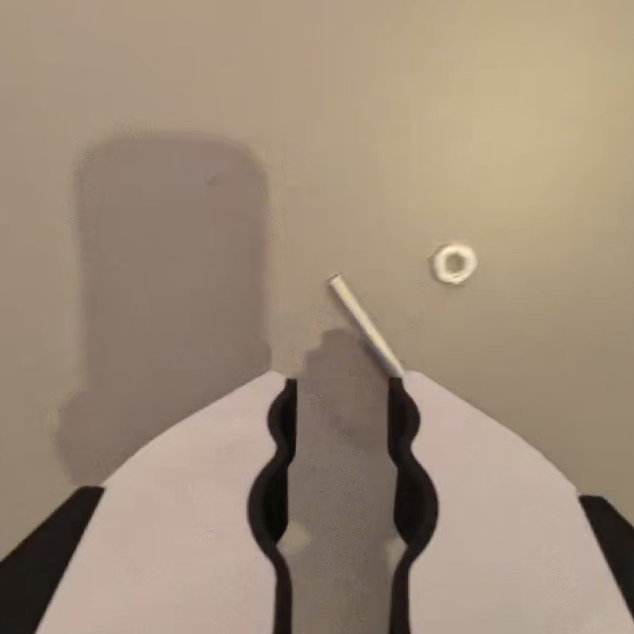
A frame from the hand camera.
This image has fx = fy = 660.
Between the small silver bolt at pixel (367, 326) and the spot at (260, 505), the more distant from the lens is the small silver bolt at pixel (367, 326).
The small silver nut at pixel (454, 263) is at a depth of 0.186 meters.
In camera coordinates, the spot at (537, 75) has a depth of 0.176 meters.
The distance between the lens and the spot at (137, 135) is 0.184 meters.
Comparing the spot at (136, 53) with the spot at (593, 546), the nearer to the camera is the spot at (593, 546).
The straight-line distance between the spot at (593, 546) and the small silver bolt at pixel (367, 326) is 0.110 meters.
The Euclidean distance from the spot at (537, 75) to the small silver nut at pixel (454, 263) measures 0.050 meters.
